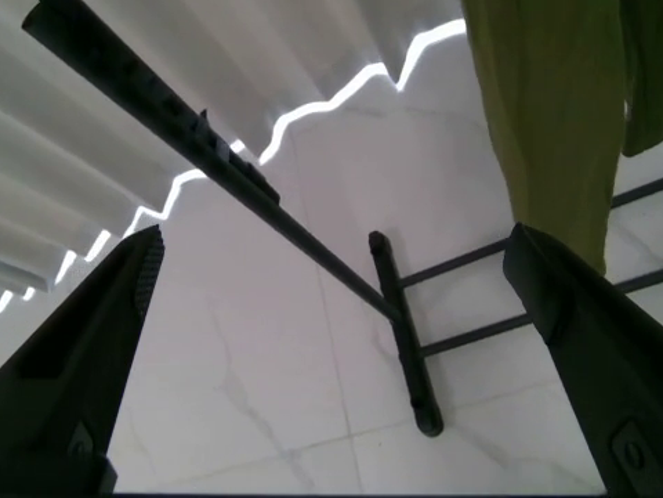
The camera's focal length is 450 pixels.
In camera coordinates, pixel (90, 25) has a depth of 12.7 inches.
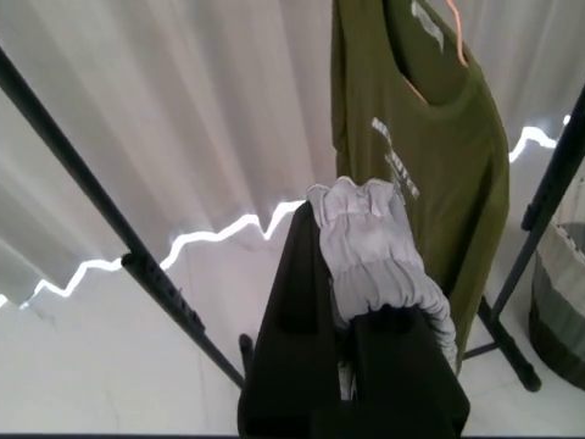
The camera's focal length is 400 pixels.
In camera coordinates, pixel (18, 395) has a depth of 48.4 inches.
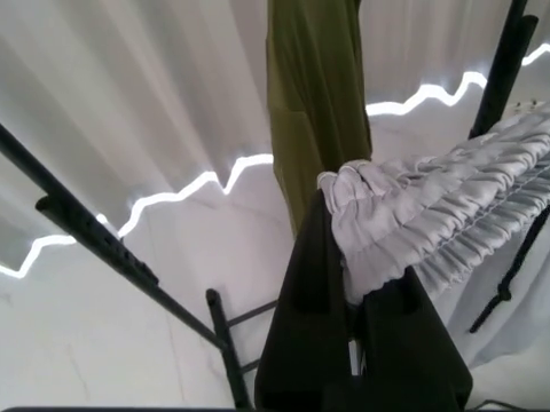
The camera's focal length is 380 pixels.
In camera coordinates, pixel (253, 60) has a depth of 45.4 inches.
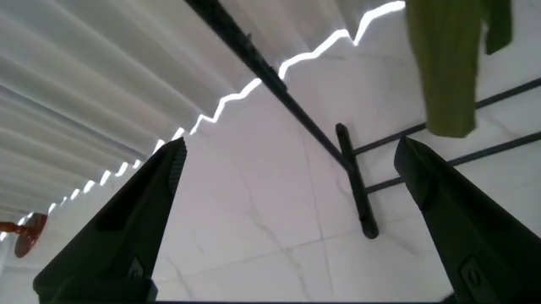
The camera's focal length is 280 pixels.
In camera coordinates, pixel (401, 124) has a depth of 34.6 inches.
